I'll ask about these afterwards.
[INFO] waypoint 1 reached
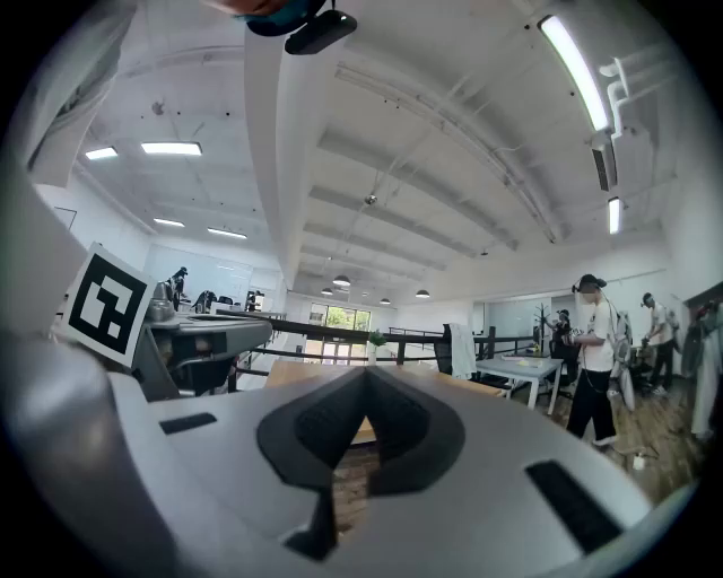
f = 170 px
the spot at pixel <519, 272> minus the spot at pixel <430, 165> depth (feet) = 6
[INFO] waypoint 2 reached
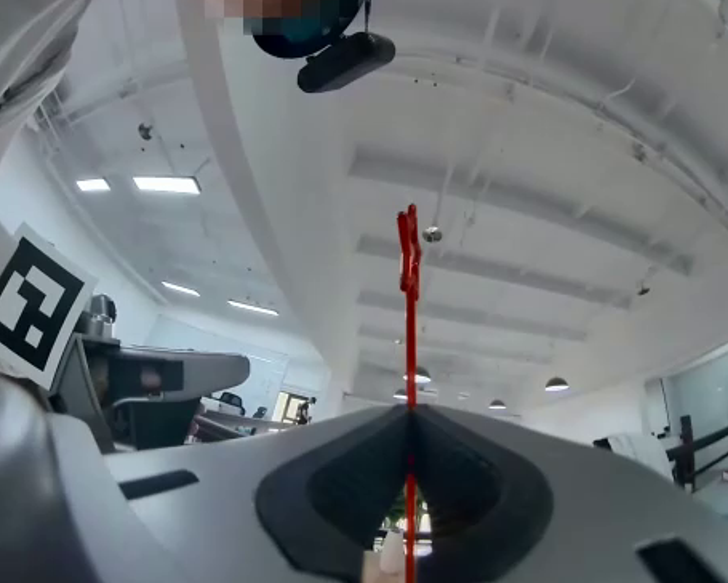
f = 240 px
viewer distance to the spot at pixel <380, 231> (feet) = 12
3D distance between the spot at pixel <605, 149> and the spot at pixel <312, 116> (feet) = 9
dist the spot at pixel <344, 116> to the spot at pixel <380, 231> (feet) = 6
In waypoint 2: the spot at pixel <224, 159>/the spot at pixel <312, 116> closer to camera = spot at pixel <224, 159>
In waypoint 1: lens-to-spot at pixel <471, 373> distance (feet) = 4
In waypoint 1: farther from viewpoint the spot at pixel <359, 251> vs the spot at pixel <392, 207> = spot at pixel <359, 251>
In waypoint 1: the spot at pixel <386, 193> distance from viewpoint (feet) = 11
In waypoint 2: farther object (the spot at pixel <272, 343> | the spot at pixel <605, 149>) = spot at pixel <272, 343>
